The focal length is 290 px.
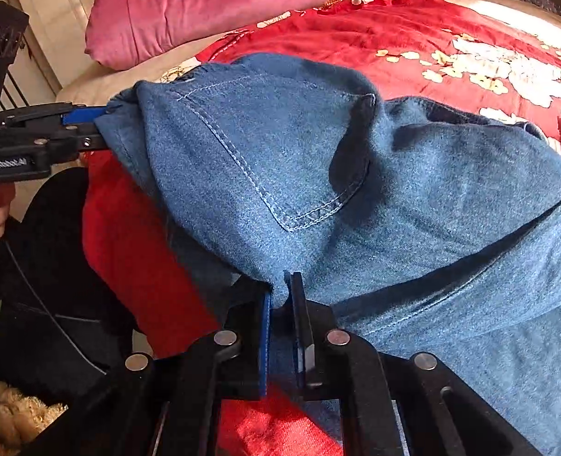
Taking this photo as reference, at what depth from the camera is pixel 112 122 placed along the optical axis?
0.436ft

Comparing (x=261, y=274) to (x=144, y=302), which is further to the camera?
(x=144, y=302)

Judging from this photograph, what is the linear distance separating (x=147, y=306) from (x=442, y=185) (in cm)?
18.4

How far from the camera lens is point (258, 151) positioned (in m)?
0.128

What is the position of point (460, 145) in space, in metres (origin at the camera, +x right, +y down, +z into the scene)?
(0.080, -0.035, 0.104)

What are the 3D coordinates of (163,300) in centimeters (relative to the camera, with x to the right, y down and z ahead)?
(-7.4, 4.6, 16.4)

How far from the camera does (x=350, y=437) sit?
0.156 feet

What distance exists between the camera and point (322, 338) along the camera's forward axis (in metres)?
0.079

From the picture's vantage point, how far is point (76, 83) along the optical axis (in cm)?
62.8

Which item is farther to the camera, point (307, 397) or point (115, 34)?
point (115, 34)

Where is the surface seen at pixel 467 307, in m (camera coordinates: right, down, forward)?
(0.075, 0.033, 0.093)

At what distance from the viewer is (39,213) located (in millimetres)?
241

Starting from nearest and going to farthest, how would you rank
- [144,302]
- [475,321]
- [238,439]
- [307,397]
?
[307,397]
[475,321]
[238,439]
[144,302]

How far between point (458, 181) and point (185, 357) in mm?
117

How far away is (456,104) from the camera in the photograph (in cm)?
18.6

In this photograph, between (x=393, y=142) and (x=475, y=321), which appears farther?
(x=393, y=142)

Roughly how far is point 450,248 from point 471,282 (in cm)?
1.7

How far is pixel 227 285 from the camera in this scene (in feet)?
0.408

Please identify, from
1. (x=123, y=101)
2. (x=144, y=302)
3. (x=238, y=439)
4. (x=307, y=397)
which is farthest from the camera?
(x=144, y=302)

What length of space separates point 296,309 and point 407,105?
0.420 ft

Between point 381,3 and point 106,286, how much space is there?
26.80 inches

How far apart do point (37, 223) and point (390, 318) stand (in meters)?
0.342

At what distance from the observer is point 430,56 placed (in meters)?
0.242
